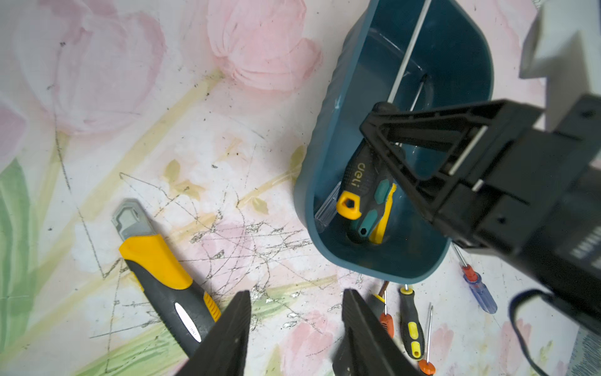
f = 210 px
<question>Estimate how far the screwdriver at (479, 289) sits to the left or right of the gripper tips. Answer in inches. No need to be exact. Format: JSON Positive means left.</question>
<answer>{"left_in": -11}</answer>
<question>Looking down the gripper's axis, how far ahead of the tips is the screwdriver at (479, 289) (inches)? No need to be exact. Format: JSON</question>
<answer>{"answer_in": 6}</answer>
